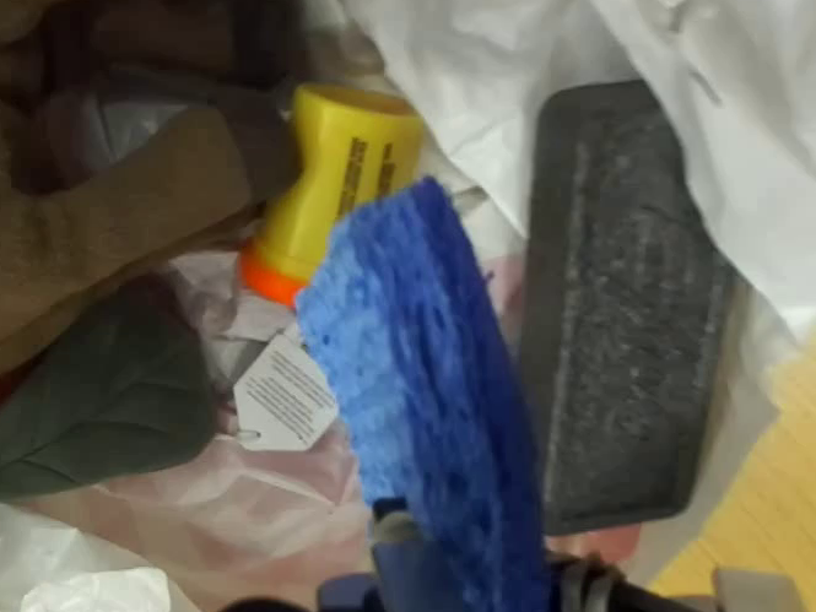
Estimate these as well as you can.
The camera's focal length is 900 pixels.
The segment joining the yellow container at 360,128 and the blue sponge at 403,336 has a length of 11.5 cm.
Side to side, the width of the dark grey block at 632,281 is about 5.4 cm.
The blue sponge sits 14.5 cm from the camera.
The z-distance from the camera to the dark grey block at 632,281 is 23.7 cm.
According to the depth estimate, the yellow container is 23.9 cm from the camera.
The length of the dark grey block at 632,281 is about 12.5 cm.
